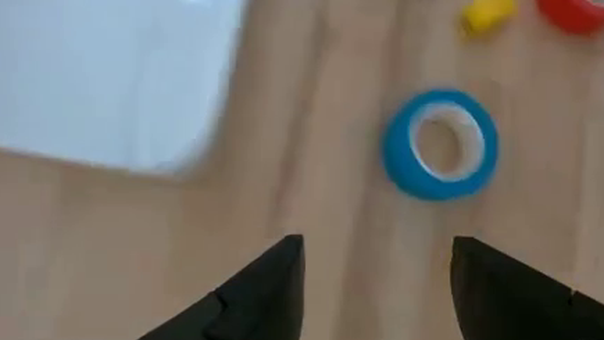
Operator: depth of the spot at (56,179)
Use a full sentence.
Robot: From where the picture was taken, the spot at (56,179) is about 242 mm away.
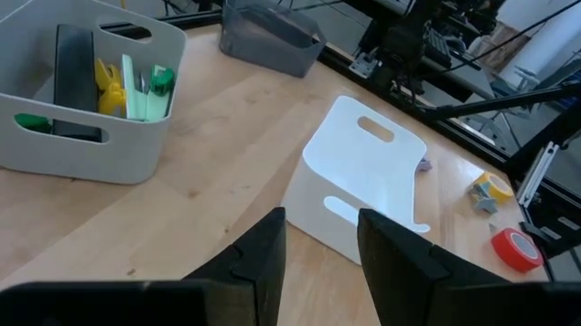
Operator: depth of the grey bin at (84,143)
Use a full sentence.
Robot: From where the picture was taken, the grey bin at (84,143) is about 234 mm away.
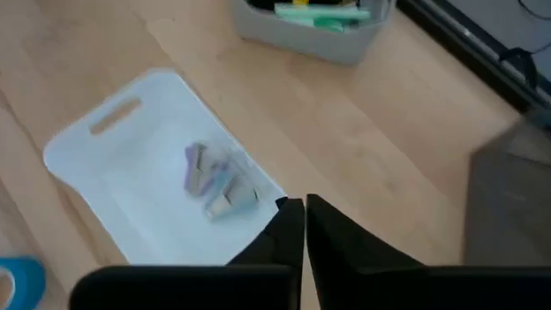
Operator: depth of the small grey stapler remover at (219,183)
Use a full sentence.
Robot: From where the picture was taken, the small grey stapler remover at (219,183) is about 295 mm away.
